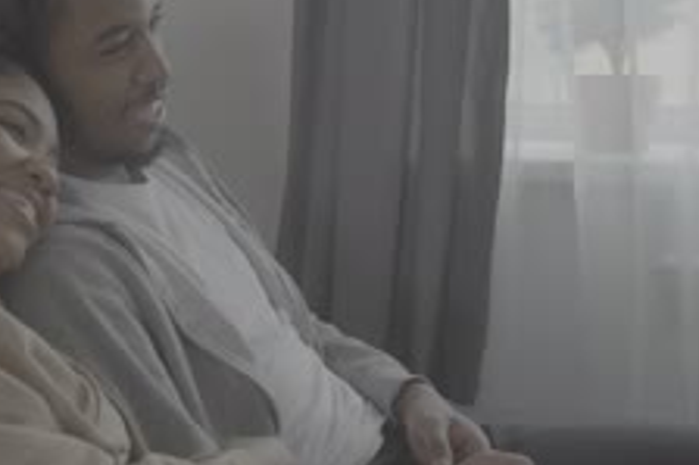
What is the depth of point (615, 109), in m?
1.828
